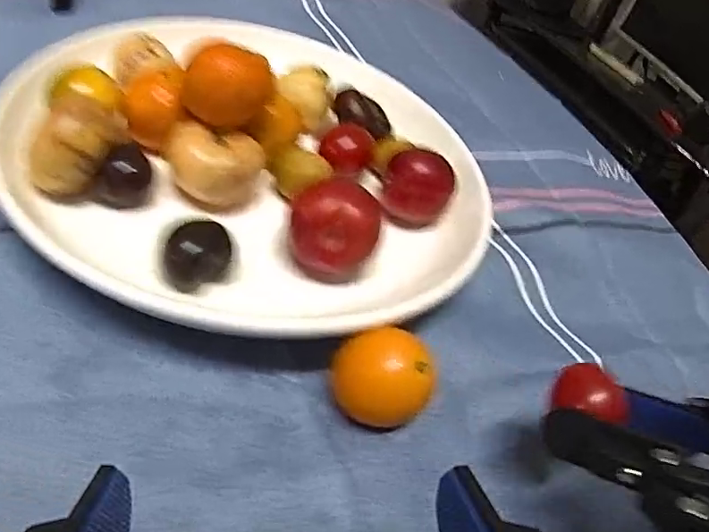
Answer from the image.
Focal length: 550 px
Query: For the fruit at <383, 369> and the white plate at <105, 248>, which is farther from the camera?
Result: The white plate.
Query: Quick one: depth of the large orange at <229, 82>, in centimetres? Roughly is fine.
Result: About 22 cm.
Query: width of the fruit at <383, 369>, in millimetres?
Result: About 37 mm.
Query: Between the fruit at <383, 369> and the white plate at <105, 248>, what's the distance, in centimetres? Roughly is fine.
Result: About 12 cm.
